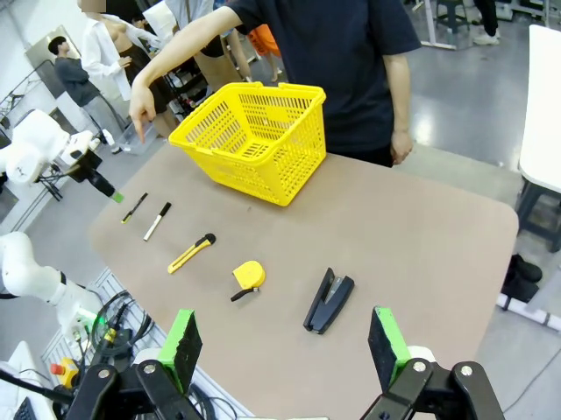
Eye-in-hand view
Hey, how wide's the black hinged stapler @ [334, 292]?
Approx. 0.051m
